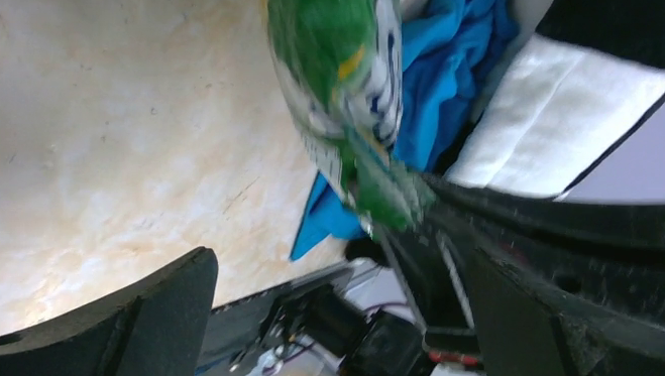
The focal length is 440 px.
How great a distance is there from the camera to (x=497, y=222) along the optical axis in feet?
0.516

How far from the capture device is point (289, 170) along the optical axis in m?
0.303

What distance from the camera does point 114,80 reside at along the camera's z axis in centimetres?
15.4

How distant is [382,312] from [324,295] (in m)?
0.068

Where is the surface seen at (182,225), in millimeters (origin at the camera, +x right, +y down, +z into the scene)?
(-80, 20, 232)

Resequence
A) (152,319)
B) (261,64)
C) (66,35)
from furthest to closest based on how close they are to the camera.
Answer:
1. (261,64)
2. (66,35)
3. (152,319)

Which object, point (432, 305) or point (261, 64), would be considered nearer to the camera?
point (432, 305)

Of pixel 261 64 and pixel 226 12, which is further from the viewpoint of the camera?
pixel 261 64

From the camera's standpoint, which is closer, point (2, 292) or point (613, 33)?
point (2, 292)

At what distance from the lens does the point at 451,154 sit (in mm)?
405

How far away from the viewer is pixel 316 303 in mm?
479

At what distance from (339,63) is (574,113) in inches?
12.94

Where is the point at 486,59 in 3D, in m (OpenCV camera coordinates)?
(0.136, -0.113, 0.384)

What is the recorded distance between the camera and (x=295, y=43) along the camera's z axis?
4.72 inches

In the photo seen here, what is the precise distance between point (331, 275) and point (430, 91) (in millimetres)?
270

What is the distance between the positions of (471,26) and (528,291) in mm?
314

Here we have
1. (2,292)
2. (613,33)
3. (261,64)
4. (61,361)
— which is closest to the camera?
(61,361)

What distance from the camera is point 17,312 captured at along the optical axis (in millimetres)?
171

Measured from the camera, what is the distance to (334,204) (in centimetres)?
37.4

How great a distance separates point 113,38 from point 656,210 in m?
0.199

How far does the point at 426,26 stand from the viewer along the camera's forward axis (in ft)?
1.030

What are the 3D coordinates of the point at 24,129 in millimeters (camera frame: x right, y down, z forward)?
(-97, -18, 138)

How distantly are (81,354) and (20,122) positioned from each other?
0.098 m
